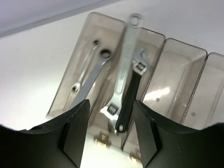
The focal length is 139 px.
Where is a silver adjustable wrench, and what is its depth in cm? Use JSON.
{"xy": [124, 70], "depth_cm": 27.6}
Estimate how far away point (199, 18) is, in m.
0.312
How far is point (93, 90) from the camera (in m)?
0.318
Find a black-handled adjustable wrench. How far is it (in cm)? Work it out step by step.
Position in the image: (131, 95)
Edge pixels: (123, 132), (145, 49)
Apparent span = √((145 - 123)² + (132 - 49)²) = 86 px
True span ≈ 18.7 cm
Depth = focal length · true span / apparent span = 139 · 18.7 / 86 = 30.2 cm
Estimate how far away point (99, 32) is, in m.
0.332
